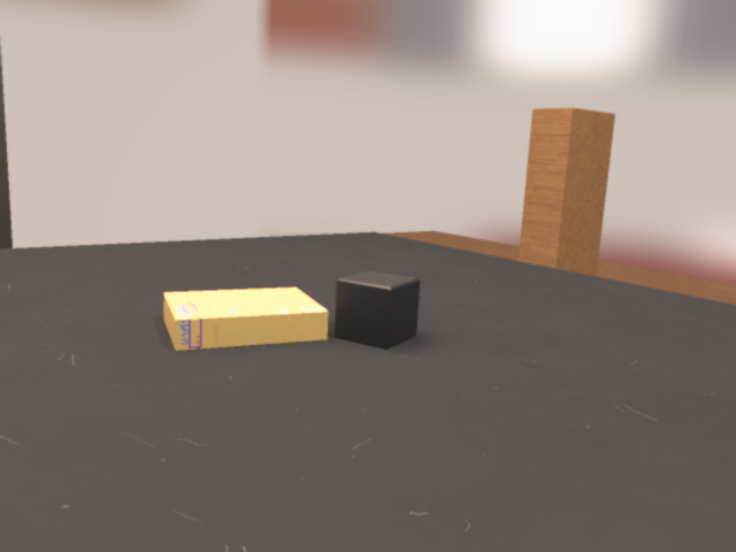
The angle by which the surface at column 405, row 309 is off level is 90°.
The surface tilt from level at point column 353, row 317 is 90°.
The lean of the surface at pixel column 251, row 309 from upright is 89°.
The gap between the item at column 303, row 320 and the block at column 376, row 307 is 7 mm.
